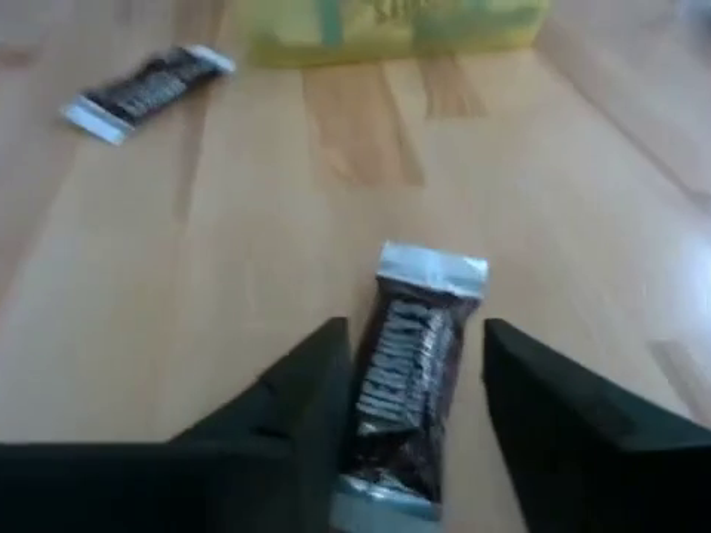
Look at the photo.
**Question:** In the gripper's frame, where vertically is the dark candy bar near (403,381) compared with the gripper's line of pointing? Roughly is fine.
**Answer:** Down: 1 cm

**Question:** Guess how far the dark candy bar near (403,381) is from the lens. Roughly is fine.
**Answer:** 11 cm

